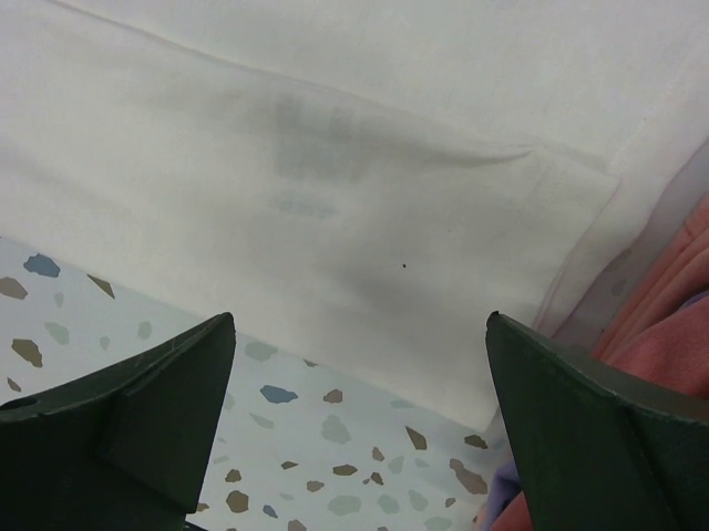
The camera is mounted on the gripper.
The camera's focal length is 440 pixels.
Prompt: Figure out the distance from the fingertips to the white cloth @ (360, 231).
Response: 5.7 centimeters

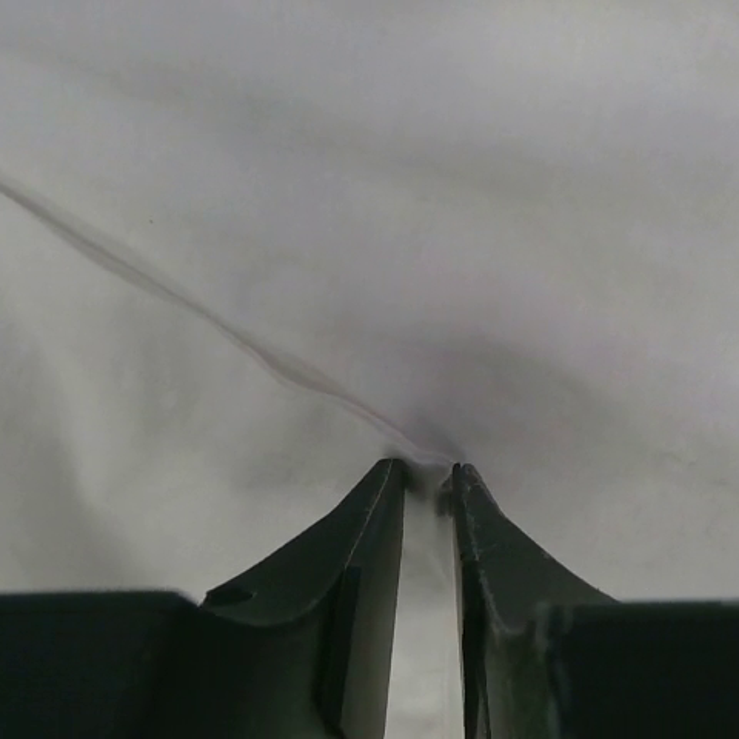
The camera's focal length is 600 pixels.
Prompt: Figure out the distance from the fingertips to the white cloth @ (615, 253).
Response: 6.8 centimeters

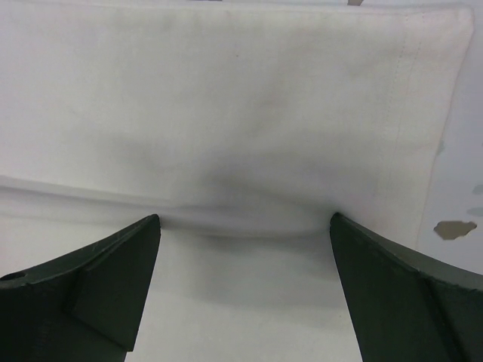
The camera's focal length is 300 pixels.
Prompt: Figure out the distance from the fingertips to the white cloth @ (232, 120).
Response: 5.0 centimeters

